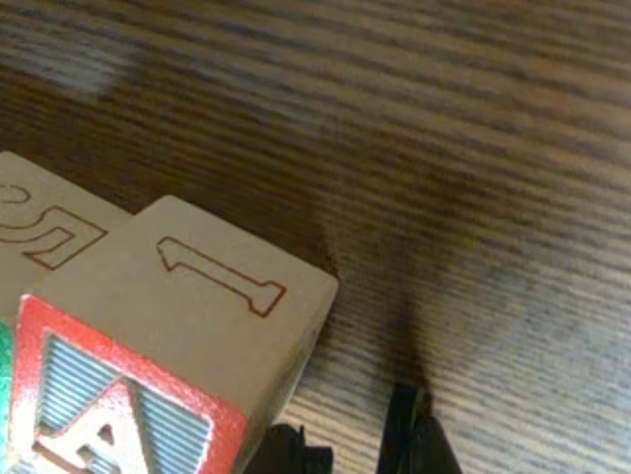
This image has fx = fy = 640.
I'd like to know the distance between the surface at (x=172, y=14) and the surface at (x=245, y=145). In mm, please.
20 mm.
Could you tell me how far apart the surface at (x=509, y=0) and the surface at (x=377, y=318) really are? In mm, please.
46 mm.
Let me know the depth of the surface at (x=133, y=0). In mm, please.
86 mm.
